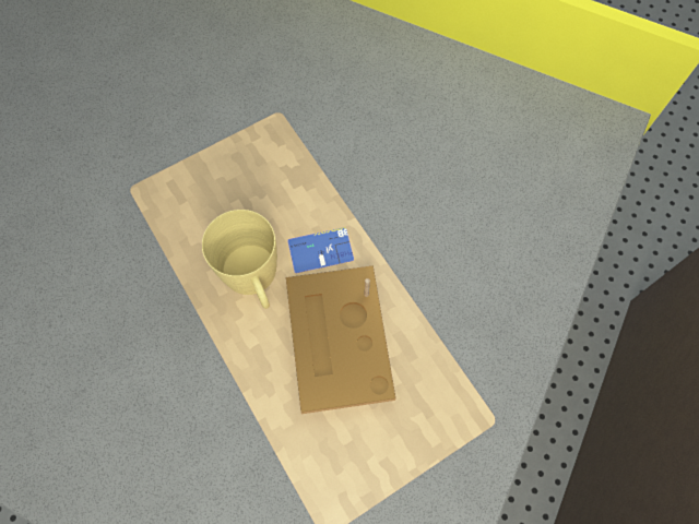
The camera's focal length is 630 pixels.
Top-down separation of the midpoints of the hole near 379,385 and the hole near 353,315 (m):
0.099
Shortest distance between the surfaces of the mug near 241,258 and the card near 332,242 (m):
0.023
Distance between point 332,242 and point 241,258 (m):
0.130
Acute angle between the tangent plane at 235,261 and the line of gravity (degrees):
90
